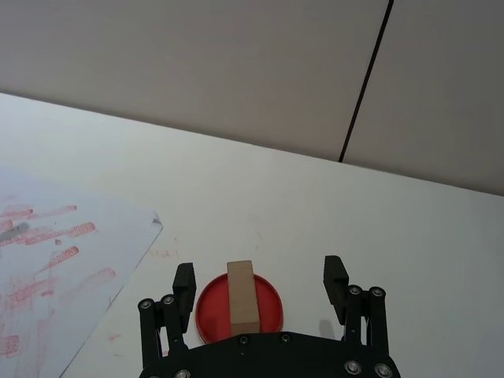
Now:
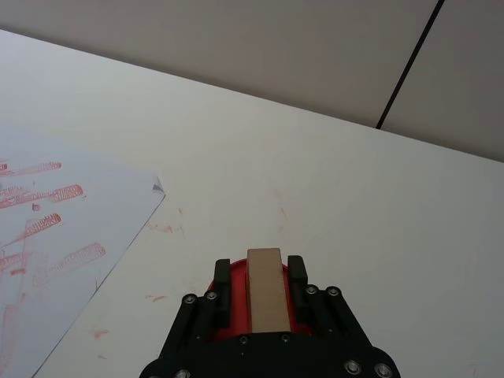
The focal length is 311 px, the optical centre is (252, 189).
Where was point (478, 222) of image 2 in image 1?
[418, 233]
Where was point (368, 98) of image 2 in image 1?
[327, 137]
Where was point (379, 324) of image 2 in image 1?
[337, 318]
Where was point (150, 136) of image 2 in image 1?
[148, 179]
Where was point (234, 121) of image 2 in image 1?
[217, 163]
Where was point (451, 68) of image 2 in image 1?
[387, 111]
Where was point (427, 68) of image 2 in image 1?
[369, 113]
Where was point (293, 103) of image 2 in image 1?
[268, 144]
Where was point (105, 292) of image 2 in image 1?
[117, 306]
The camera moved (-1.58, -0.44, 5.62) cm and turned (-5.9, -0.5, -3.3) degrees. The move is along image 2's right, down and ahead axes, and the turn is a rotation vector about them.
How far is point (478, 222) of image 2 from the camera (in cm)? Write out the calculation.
Same point in image 1: (418, 233)
Lens distortion: small
Corrected for the turn = (418, 233) rotated by (5.9, 0.5, 3.3) degrees = (418, 210)
Disparity in x = 418 - 478 = -60 px
Pixels from centre = 418 - 252 = 166 px
Depth = (focal length × move right - pixels from centre × move ahead) / disparity = (311 × (-1.58) - 166 × 5.62) / (-60) = (-491.38 - 932.92) / (-60) = -1424.3 / (-60) = 23.7 cm
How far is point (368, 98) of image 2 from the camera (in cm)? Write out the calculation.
Same point in image 1: (327, 137)
Lens distortion: small
Corrected for the turn = (327, 137) rotated by (5.9, 0.5, 3.3) degrees = (335, 108)
Disparity in x = 335 - 368 = -33 px
Pixels from centre = 335 - 252 = 83 px
Depth = (focal length × move right - pixels from centre × move ahead) / disparity = (311 × (-1.58) - 83 × 5.62) / (-33) = (-491.38 - 466.46) / (-33) = -957.84 / (-33) = 29.0 cm
